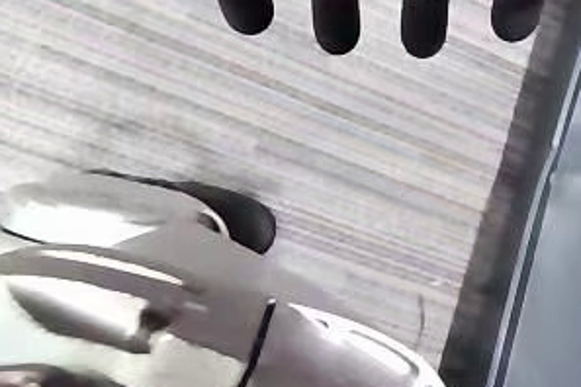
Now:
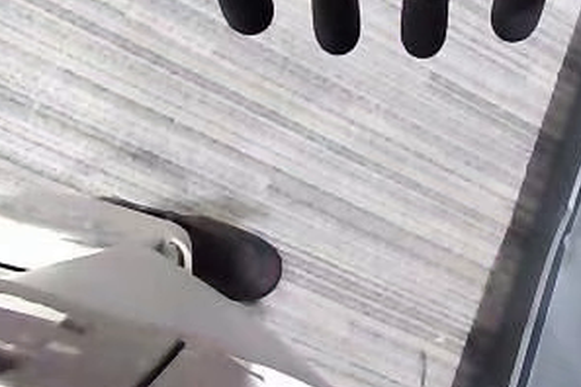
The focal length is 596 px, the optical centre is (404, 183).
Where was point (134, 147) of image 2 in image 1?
[118, 118]
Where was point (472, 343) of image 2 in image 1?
[468, 282]
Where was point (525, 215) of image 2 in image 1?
[514, 156]
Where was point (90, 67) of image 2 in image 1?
[67, 41]
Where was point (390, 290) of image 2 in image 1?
[385, 240]
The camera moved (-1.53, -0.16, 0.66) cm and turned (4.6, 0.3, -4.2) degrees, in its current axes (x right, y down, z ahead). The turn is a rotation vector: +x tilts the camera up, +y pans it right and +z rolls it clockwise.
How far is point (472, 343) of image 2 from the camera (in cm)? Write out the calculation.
Match in image 1: (468, 282)
Lens distortion: small
With the camera's turn undone = (468, 282) rotated by (-4.6, -0.3, 4.2) degrees = (457, 336)
Disparity in x = 457 - 472 = -15 px
Pixels from centre = 457 - 404 = 53 px
Depth = (focal length * move right - pixels from centre * move ahead) / disparity = (596 * (-1.53) - 53 * 0.66) / (-15) = (-911.88 - 34.98) / (-15) = -946.86 / (-15) = 63.1 cm
